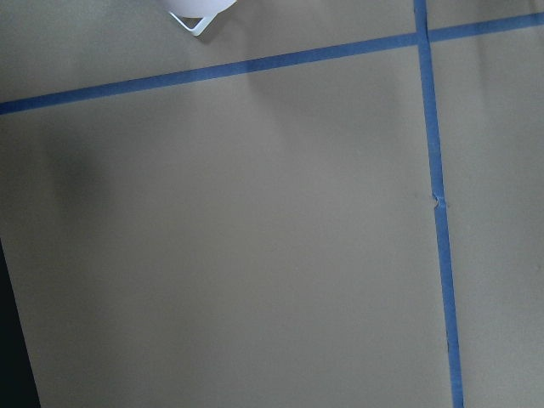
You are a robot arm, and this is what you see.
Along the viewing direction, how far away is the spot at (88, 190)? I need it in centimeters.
35.3 cm
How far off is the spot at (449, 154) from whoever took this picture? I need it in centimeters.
33.1 cm
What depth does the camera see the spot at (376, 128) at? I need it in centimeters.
33.2 cm
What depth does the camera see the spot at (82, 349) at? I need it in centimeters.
37.4 cm
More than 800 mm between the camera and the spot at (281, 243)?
No
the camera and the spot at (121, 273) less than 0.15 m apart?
No
